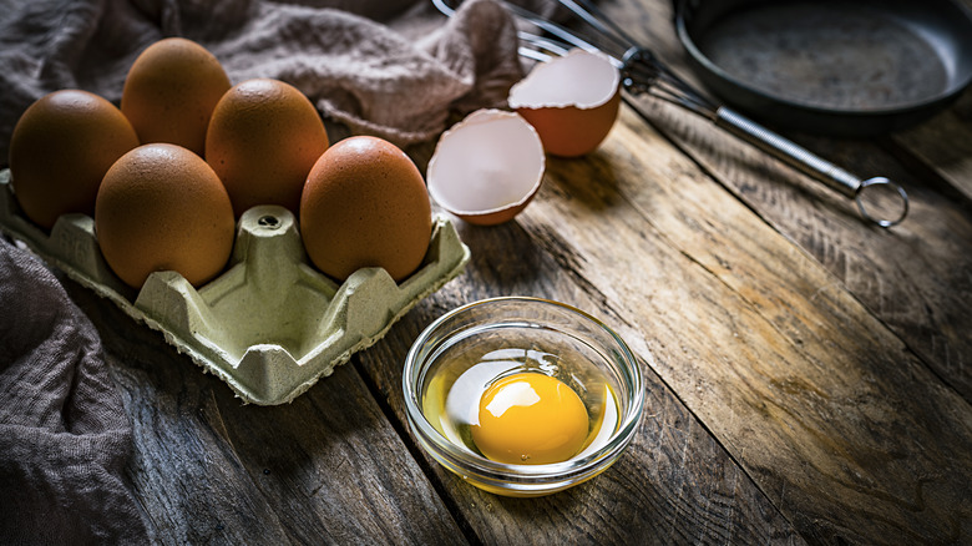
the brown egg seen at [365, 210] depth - 395mm
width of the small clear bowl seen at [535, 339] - 85mm
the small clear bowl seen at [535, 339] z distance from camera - 412mm
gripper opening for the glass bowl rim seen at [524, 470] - 74mm
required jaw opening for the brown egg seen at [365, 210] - 46mm
